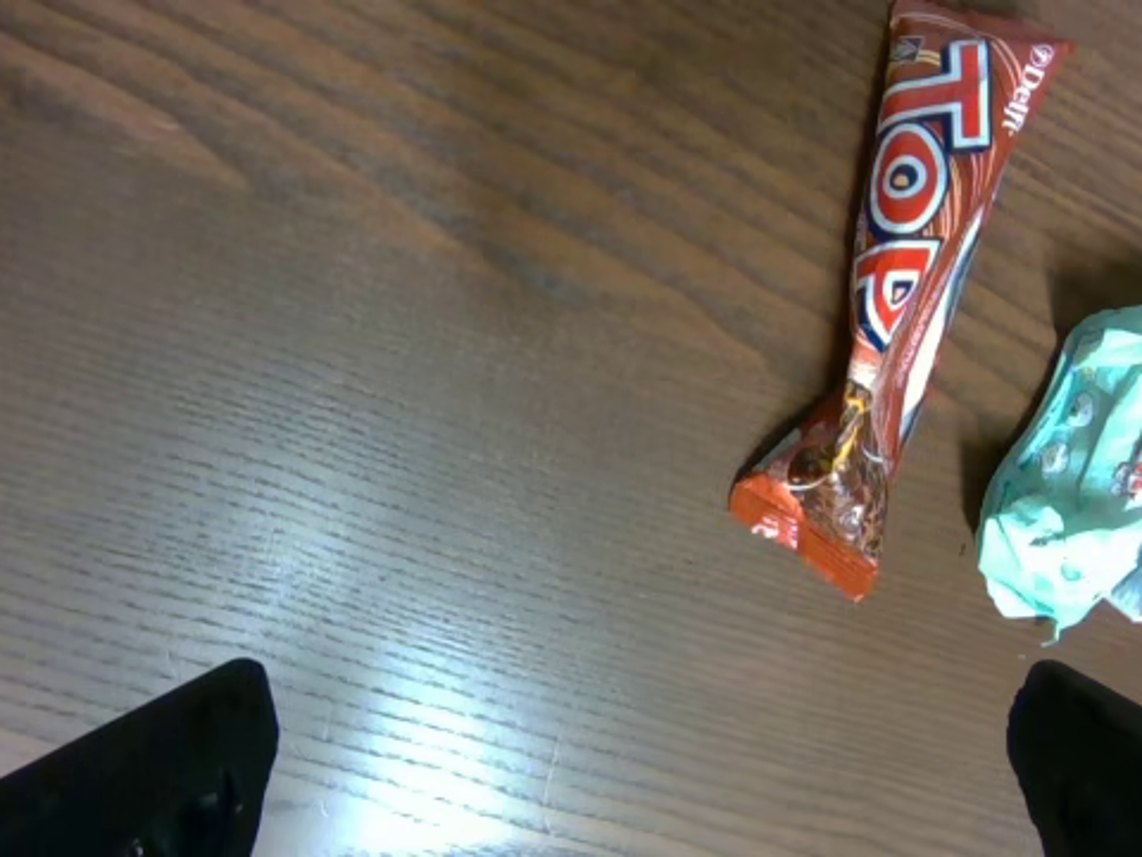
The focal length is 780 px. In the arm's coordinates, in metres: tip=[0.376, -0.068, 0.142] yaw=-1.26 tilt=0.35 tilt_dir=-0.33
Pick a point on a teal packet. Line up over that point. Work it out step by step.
Teal packet: pixel (1081, 486)
Where the gripper would land: (533, 453)
Offset right in the image ≈ 0.168 m
Offset up in the image ≈ -0.009 m
Image right, in the arm's axes = (cos(yaw), sin(yaw)) = (cos(-1.26), sin(-1.26)) = (0.306, -0.952)
Image up, in the arm's axes = (-sin(yaw), cos(yaw)) = (0.952, 0.306)
Move = offset right * image right + offset up * image up = 0.168 * (0.306, -0.952) + (-0.009) * (0.952, 0.306) = (0.043, -0.163) m
New position = tip + move = (0.376, -0.068) + (0.043, -0.163) = (0.419, -0.231) m
Length of the move = sqrt(0.043^2 + (-0.163)^2) = 0.169 m
Lined up before moving (within 0.02 m)? 0.169 >= 0.02, so no
